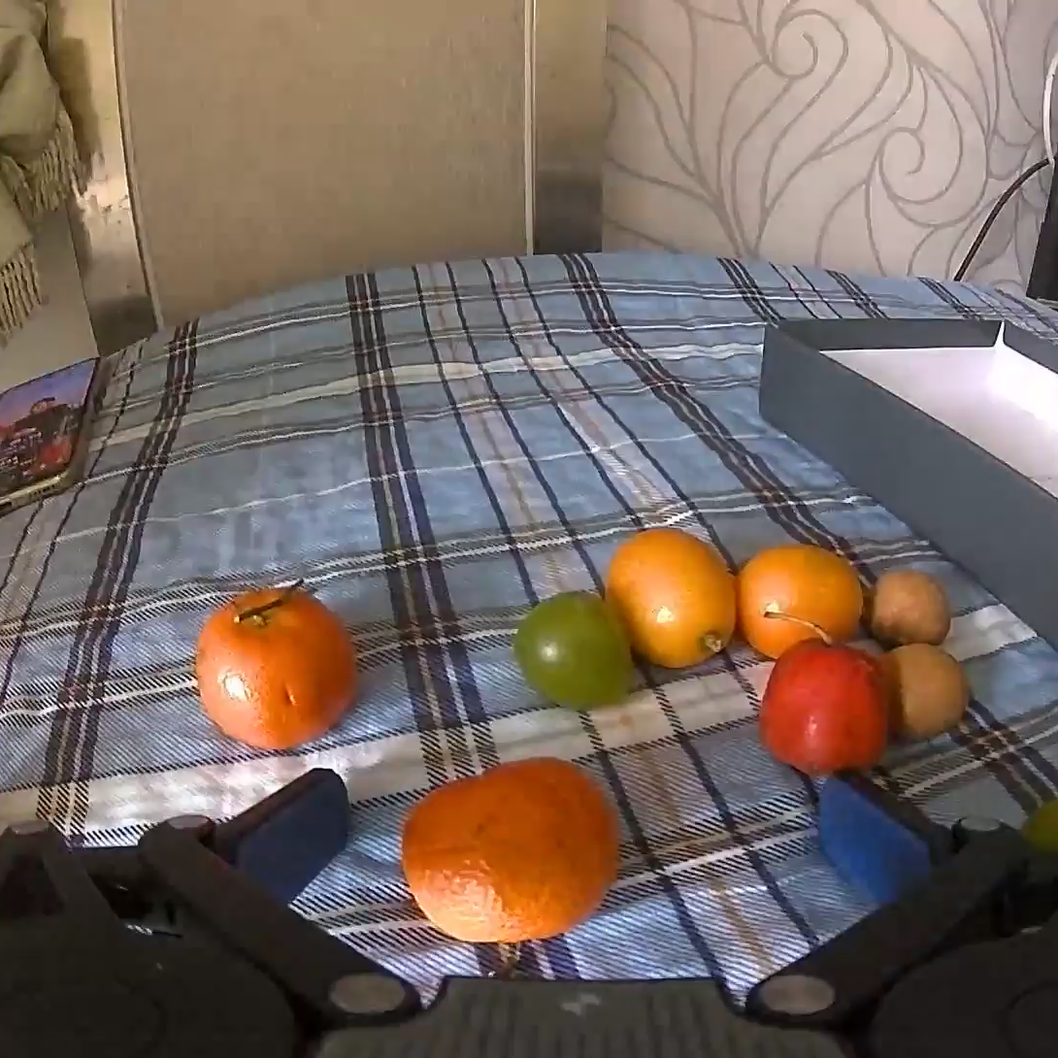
The green fruit at (573, 645) — how wide is it in reality? A rough figure will do. Answer: Approx. 26 mm
What distance is the red fruit at (826, 707) from the camera at? A rough figure will do. Answer: Approx. 146 mm
Guess how far the green fruit at (573, 645) is from the lens. A rough figure will do. Answer: Approx. 168 mm
